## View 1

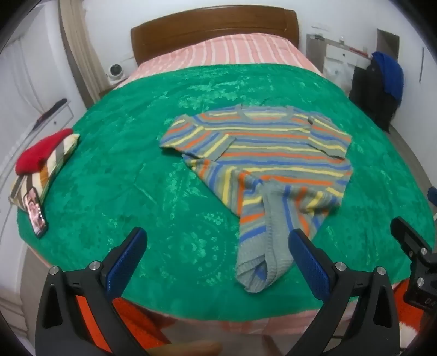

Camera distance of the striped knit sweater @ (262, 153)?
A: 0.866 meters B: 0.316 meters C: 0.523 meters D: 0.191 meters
B
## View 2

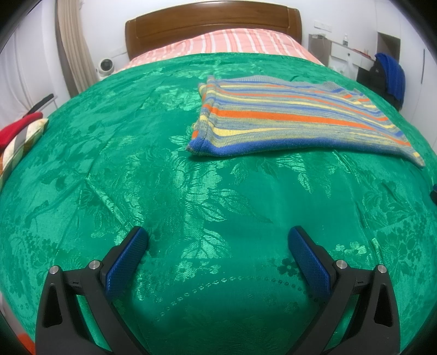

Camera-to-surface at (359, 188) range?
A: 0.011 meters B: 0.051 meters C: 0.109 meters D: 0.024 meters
C
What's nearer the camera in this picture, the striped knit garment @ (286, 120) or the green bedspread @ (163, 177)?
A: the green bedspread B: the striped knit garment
A
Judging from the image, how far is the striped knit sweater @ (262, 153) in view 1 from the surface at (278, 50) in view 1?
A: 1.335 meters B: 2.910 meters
A
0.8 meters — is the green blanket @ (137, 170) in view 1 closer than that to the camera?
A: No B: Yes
B
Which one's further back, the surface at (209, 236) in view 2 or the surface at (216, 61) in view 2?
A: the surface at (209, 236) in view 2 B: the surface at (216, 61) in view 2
B
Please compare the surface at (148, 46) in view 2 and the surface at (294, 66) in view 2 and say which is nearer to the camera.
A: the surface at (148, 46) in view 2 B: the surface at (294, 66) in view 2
B
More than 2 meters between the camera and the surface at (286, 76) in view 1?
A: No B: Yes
A
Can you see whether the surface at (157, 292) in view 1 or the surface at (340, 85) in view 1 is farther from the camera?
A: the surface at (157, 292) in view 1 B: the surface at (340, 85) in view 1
B
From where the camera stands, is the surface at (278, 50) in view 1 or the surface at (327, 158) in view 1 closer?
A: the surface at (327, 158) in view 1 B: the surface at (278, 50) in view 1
A
